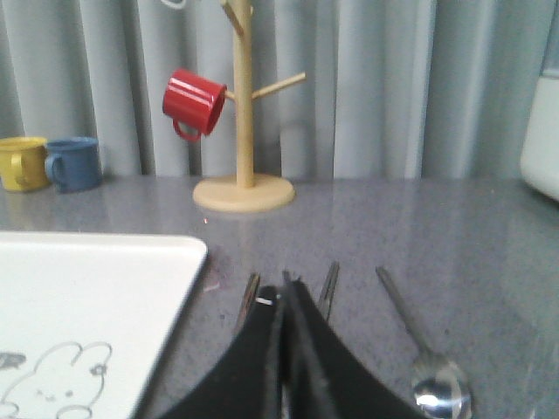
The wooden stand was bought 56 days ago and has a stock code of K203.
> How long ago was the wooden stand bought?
56 days ago
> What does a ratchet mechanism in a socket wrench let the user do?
It lets the user keep turning a fastener in one direction by swinging the handle back and forth without removing the wrench.
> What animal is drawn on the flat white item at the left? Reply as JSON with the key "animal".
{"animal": "rabbit"}
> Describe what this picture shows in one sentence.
A dark gripper reaches over a grey tabletop with a white tray, some utensils including a metal spoon, and colourful mugs, one of them hanging on a wooden stand, in front of a grey curtain.
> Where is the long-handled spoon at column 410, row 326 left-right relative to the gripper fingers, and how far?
9.8 centimetres right
